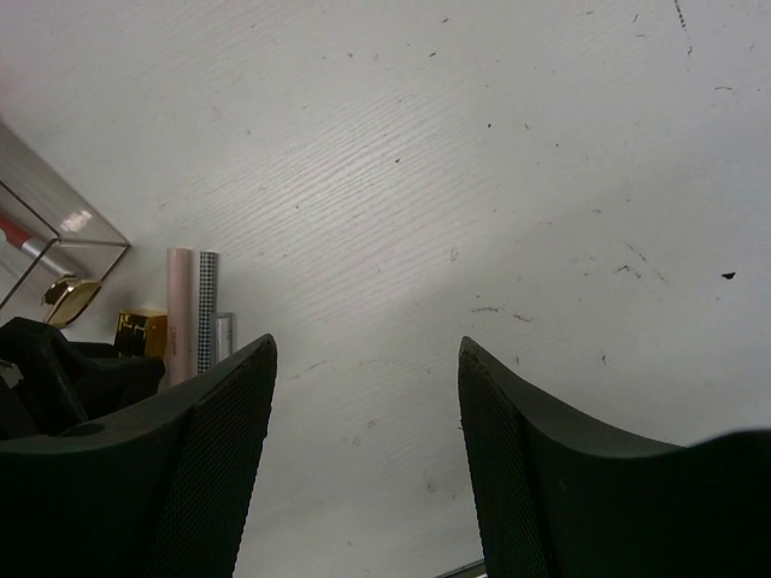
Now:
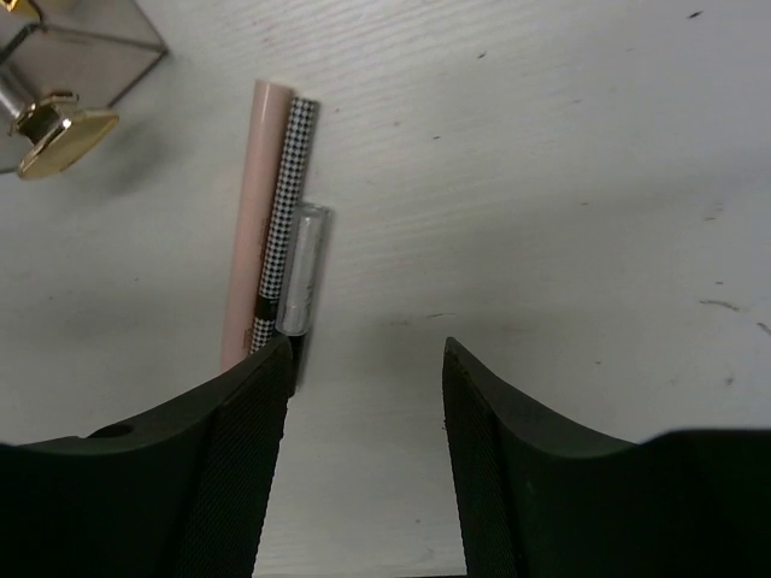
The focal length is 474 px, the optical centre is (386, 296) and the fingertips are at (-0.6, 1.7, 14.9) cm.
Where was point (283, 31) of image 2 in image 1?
[192, 221]
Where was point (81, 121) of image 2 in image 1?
[79, 286]
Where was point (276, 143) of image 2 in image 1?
[185, 282]
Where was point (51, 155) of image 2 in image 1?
[63, 311]
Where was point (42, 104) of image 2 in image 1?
[59, 282]
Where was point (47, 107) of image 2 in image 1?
[62, 283]
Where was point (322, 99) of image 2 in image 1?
[218, 251]
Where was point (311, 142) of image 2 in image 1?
[215, 276]
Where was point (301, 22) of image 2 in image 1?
[201, 214]
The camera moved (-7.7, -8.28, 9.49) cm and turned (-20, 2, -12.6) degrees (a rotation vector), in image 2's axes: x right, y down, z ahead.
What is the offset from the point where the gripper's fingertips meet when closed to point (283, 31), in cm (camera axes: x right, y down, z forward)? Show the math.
In image 1: (192, 221)
Lens distortion: small
Without the rotation = (192, 221) rotated by (20, -2, 12.6) degrees = (187, -21)
Parallax in x = 187 - 283 = -96 px
Pixels from centre = 187 - 386 = -199 px
Depth = (focal length * move right - pixels from centre * move ahead) / parallax = (474 * (-7.7) - (-199) * 9.49) / (-96) = (-3649.8 - (-1888.51)) / (-96) = -1761.29 / (-96) = 18.3 cm
Right of the camera = (x - centre x) * depth / focal length = (283 - 386) * 18.3 / 474 = -4.0 cm
Down from the camera = (y - centre y) * depth / focal length = (31 - 296) * 18.3 / 474 = -10.2 cm
Offset = (right, down, depth) - fingertips = (-4.0, -10.2, 18.3) - (-0.6, 1.7, 14.9) = (-3.4, -11.9, 3.4) cm
Between the fingers? no
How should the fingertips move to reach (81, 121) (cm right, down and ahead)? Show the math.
In image 1: (79, 286)
Lens distortion: small
Without the rotation = (79, 286) rotated by (20, -2, 12.6) degrees = (52, 30)
Parallax in y = 30 - 121 = -91 px
Pixels from centre = 30 - 296 = -266 px
Depth = (focal length * move down - pixels from centre * move ahead) / parallax = (474 * (-8.28) - (-266) * 9.49) / (-91) = (-3924.72 - (-2524.34)) / (-91) = -1400.38 / (-91) = 15.4 cm
Right of the camera ~ -10.1 cm
Down from the camera ~ -5.8 cm
Offset = (right, down, depth) - fingertips = (-10.1, -5.8, 15.4) - (-0.6, 1.7, 14.9) = (-9.5, -7.5, 0.5) cm
Between the fingers? no
